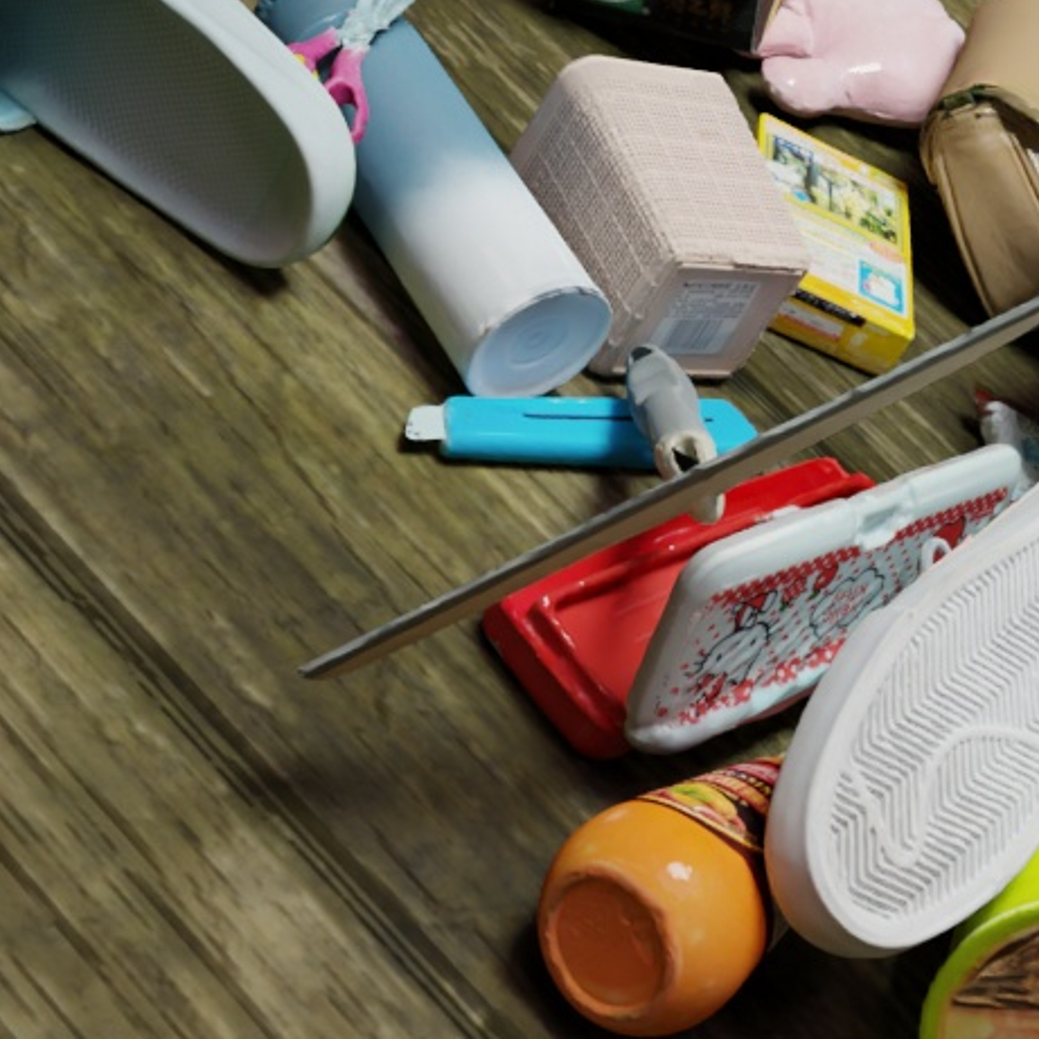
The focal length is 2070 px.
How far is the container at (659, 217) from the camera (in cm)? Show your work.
Edge pixels: (598, 55), (724, 378)
Physical size across the line of sight ≈ 14.7 cm
Size in the image = √((724 − 598)² + (378 − 55)²) = 347 px
Depth = focal length × physical size ÷ size in the image = 2070 × 14.7 ÷ 347 = 87.7 cm
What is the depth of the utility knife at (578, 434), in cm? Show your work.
Edge pixels: (405, 430), (754, 436)
Physical size across the line of sight ≈ 13.6 cm
Size in the image = √((754 − 405)² + (436 − 430)²) = 349 px
Depth = focal length × physical size ÷ size in the image = 2070 × 13.6 ÷ 349 = 80.7 cm
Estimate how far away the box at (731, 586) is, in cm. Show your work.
Edge pixels: (535, 701), (1038, 468)
Physical size across the line of sight ≈ 20.1 cm
Size in the image = √((1038 − 535)² + (701 − 468)²) = 554 px
Depth = focal length × physical size ÷ size in the image = 2070 × 20.1 ÷ 554 = 75.1 cm
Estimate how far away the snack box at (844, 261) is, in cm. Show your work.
Edge pixels: (757, 116), (879, 373)
Physical size across the line of sight ≈ 13.7 cm
Size in the image = √((879 − 757)² + (373 − 116)²) = 284 px
Depth = focal length × physical size ÷ size in the image = 2070 × 13.7 ÷ 284 = 99.9 cm
